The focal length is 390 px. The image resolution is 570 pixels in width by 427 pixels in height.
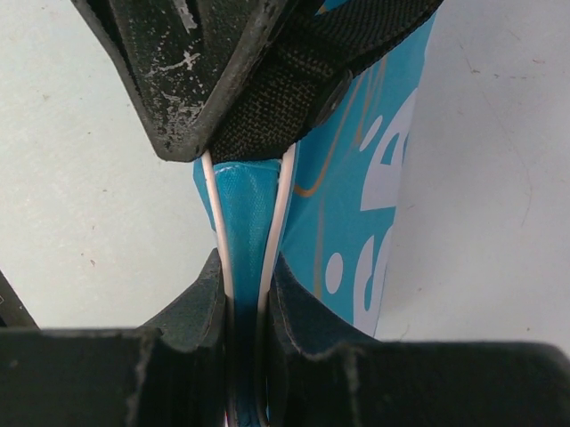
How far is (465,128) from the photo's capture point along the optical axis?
33.1 centimetres

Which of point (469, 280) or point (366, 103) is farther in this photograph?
point (469, 280)

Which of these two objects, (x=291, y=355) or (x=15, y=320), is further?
(x=15, y=320)

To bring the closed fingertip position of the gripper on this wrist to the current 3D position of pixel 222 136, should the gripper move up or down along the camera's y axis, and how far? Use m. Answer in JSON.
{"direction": "up", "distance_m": 0.036}

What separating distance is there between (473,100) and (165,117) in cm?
31.1

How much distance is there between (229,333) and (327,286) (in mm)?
106

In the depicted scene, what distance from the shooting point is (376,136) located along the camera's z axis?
224 millimetres

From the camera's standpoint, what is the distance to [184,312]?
0.278 ft

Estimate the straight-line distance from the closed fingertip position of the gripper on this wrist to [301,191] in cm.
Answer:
3.3

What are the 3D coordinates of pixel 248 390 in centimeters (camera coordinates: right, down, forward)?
(-1.0, 4.8, 10.3)

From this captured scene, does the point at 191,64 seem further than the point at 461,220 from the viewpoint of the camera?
No

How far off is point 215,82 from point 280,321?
0.054 meters

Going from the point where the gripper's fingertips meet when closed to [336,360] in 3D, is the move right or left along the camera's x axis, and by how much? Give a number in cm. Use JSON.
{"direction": "right", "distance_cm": 2.0}

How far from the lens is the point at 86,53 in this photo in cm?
25.5

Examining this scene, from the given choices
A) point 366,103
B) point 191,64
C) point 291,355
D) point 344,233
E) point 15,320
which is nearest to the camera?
point 291,355

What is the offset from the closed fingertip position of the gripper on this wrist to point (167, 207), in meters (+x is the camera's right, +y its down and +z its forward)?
(-0.071, -0.021, 0.125)

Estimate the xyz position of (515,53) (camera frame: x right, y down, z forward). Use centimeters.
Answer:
(19.4, -13.5, 33.9)

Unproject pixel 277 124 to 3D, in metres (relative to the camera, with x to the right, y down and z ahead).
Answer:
(-0.002, -0.022, 0.093)

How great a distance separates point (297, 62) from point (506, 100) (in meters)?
0.319

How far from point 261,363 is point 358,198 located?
140 mm

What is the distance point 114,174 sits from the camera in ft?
0.865

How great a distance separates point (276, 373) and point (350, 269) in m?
0.152

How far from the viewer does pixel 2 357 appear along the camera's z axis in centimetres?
3.0

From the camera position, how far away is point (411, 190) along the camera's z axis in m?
0.322

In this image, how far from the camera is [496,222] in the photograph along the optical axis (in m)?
0.344

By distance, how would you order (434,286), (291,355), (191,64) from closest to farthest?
(291,355) < (191,64) < (434,286)

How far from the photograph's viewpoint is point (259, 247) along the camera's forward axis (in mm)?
100
